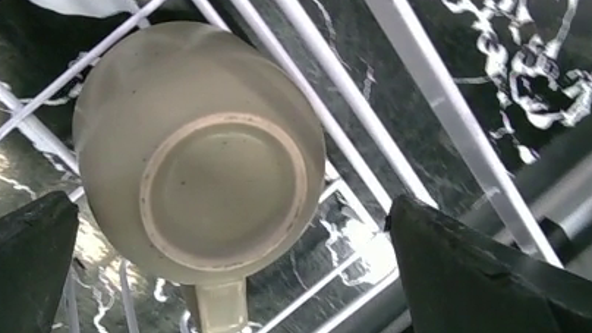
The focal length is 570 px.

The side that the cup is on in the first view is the left.
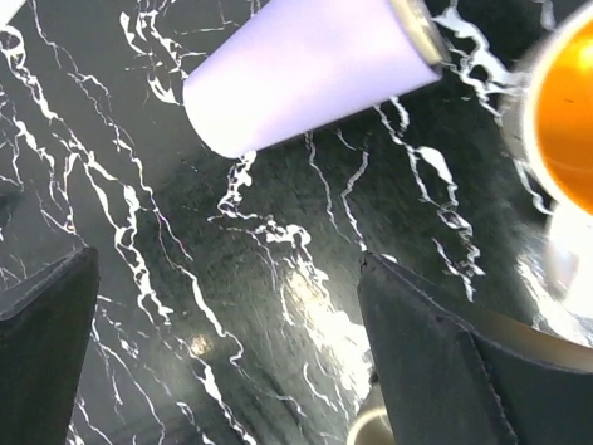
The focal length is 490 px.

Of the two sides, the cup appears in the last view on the right.
